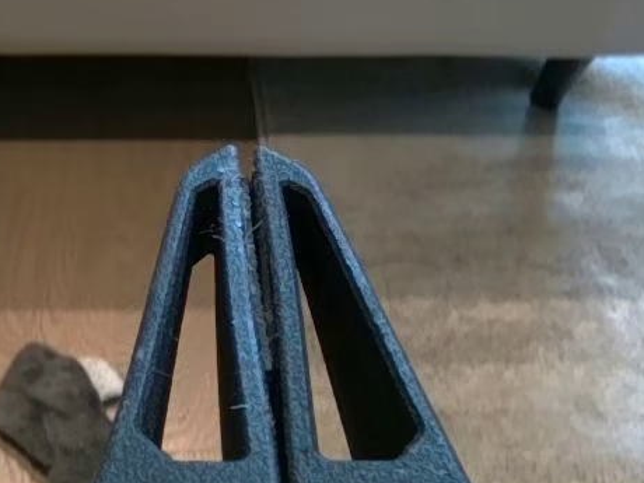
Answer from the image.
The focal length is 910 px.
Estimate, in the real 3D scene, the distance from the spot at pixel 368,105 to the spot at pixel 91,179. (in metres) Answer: 0.327
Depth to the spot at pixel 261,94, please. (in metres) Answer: 1.041
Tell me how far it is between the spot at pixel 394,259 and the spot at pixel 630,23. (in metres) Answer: 0.316
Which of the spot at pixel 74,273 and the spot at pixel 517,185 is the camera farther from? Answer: spot at pixel 517,185
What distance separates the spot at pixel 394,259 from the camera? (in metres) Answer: 0.946
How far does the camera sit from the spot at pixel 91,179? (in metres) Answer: 0.944
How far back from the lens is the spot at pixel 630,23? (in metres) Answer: 0.927
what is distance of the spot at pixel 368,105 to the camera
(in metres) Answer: 1.059
